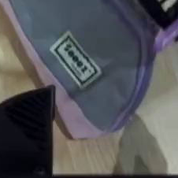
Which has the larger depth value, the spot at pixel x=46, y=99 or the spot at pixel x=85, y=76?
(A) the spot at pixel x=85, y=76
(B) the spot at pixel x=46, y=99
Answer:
A
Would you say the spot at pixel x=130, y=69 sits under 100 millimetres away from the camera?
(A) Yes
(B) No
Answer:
B
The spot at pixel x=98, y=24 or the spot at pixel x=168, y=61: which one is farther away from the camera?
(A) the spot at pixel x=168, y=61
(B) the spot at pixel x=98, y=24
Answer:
A
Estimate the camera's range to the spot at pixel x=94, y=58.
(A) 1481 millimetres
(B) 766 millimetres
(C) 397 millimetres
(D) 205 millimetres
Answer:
D
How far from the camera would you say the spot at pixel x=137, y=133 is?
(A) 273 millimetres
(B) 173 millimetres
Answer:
A
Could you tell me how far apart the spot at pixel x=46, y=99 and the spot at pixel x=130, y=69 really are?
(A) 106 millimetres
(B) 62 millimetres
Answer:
B
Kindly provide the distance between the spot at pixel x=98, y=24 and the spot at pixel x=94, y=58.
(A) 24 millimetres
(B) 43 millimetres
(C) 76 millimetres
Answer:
A
